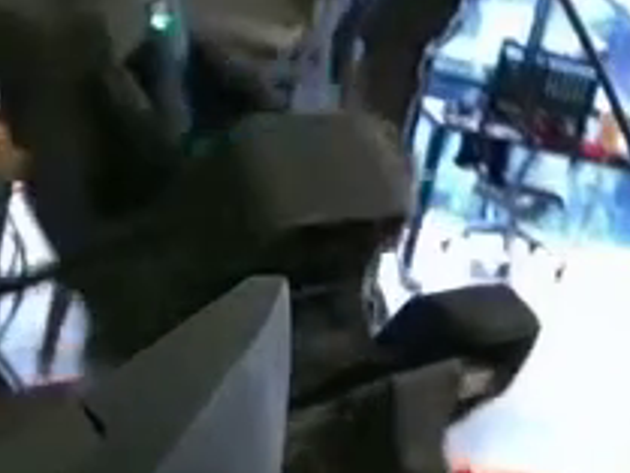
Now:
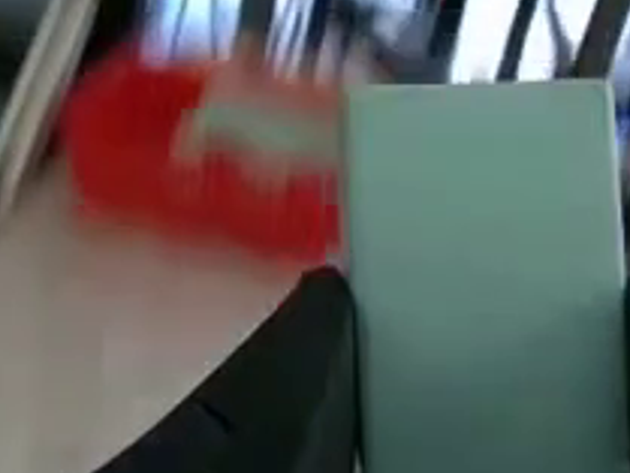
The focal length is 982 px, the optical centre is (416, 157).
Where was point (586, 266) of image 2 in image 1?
moved
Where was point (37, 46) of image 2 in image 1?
out of view
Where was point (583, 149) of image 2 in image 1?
moved
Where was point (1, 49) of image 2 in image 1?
out of view
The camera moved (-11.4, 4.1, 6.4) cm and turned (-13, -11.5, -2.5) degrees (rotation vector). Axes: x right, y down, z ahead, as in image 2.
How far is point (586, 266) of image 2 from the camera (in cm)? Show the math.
Match in image 1: it moved, so can't triangulate
Depth by eye ≈ 10.0 cm
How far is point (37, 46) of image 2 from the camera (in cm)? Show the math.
Match in image 1: out of view, so can't triangulate
Depth by eye ≈ 50.8 cm
